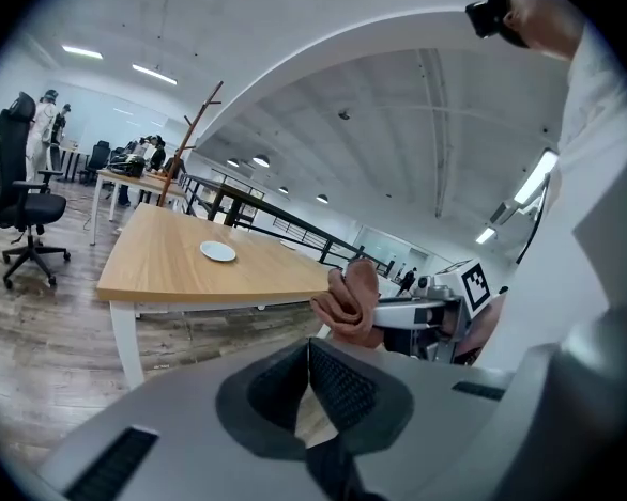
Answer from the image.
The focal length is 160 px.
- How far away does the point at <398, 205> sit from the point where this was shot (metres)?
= 5.156
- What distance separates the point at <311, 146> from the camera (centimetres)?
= 422.5
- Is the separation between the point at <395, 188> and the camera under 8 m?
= Yes.
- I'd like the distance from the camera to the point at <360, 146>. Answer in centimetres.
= 354.1
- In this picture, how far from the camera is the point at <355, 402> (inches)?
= 2.1
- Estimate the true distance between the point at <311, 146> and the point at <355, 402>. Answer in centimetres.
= 517.7
